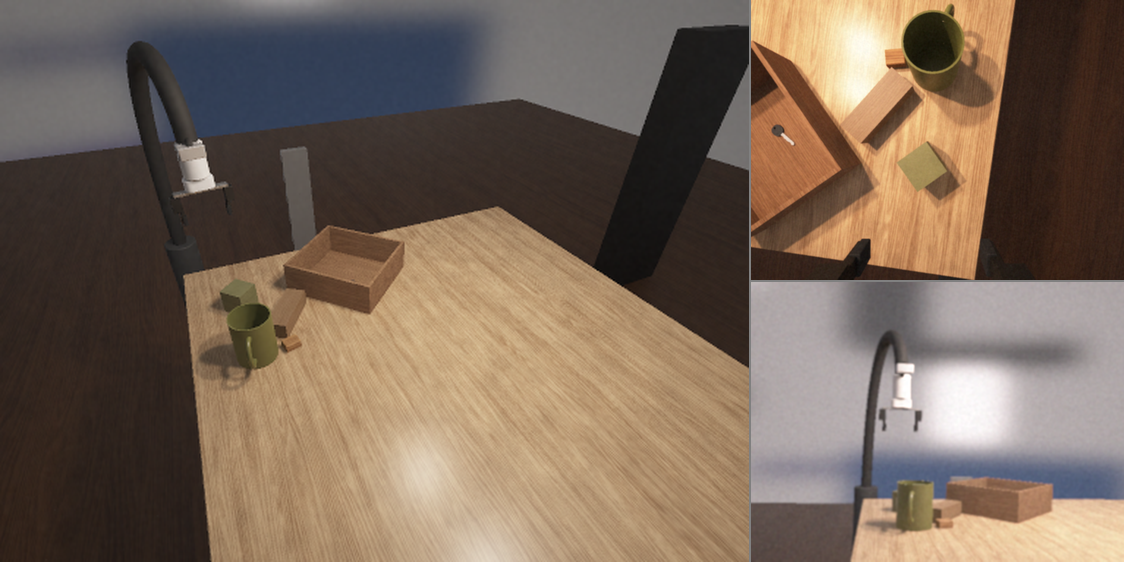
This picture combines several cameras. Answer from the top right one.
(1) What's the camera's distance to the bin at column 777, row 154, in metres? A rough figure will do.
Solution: 0.39 metres
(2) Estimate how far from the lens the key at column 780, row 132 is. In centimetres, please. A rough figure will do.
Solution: 39 centimetres
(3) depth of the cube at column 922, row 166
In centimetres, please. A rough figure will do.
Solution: 34 centimetres
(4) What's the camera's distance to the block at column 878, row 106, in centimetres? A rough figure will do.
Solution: 36 centimetres
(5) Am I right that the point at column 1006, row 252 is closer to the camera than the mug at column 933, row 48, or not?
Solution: no
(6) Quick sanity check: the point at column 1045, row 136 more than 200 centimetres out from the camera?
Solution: no
